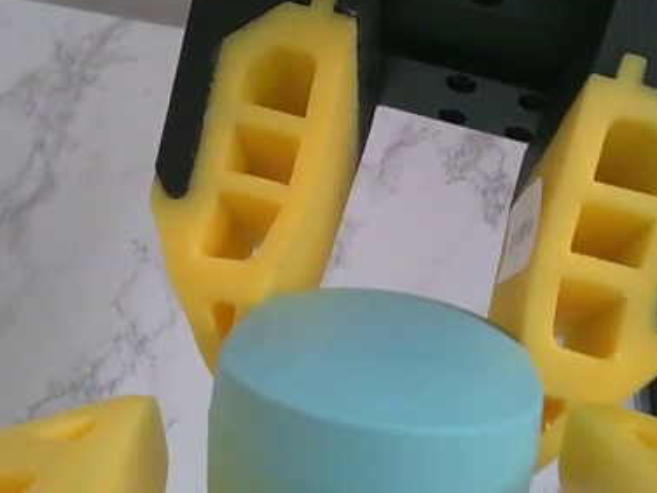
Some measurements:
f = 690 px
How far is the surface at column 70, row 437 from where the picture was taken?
The distance from the camera to the surface at column 70, row 437 is 3.3 in.

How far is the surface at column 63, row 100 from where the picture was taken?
The distance from the camera to the surface at column 63, row 100 is 23.3 in.

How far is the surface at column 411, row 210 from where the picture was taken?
The distance from the camera to the surface at column 411, row 210 is 21.2 in.

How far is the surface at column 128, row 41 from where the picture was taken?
The distance from the camera to the surface at column 128, row 41 is 25.8 in.

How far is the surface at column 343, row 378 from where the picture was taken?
The distance from the camera to the surface at column 343, row 378 is 3.1 in.

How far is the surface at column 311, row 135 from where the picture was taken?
The distance from the camera to the surface at column 311, row 135 is 4.0 in.

